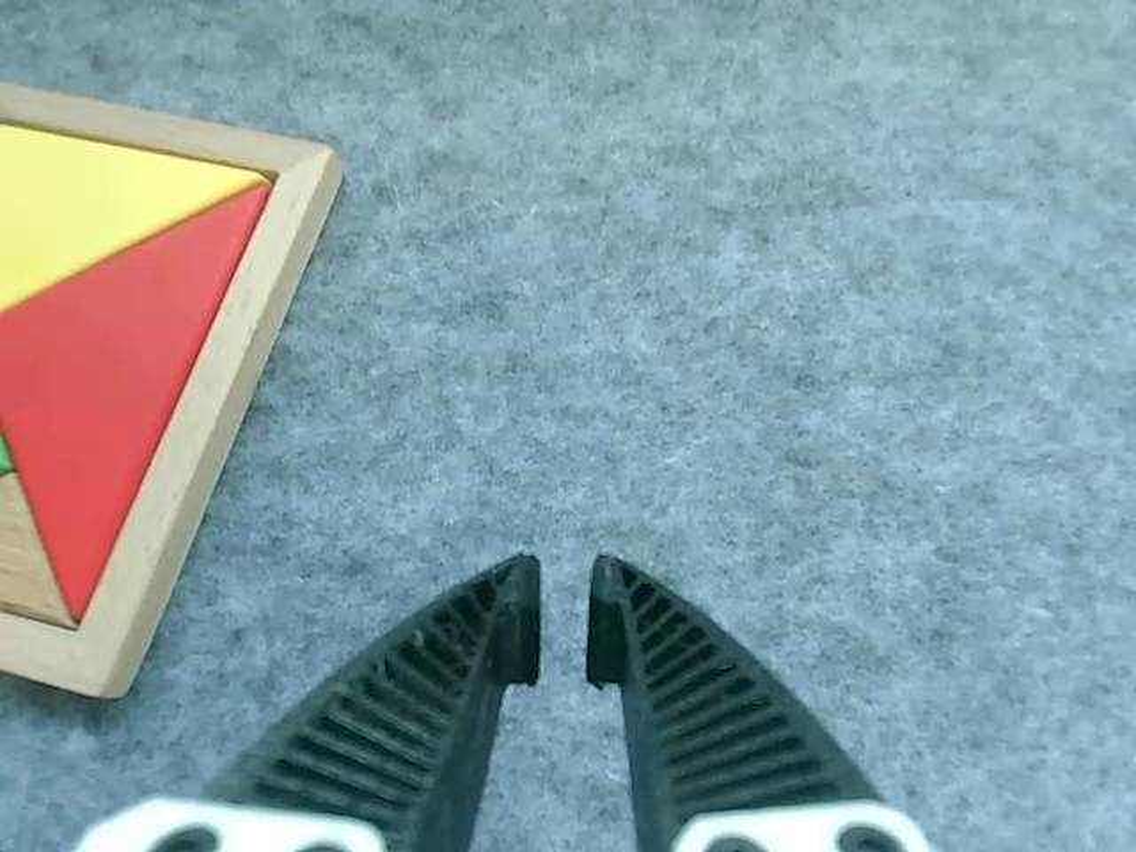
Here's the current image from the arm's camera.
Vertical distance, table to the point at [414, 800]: 69mm
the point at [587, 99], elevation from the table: 0mm
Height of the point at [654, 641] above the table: 46mm
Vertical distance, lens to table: 156mm
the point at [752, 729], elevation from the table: 59mm
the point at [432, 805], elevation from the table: 68mm
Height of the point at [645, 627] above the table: 44mm
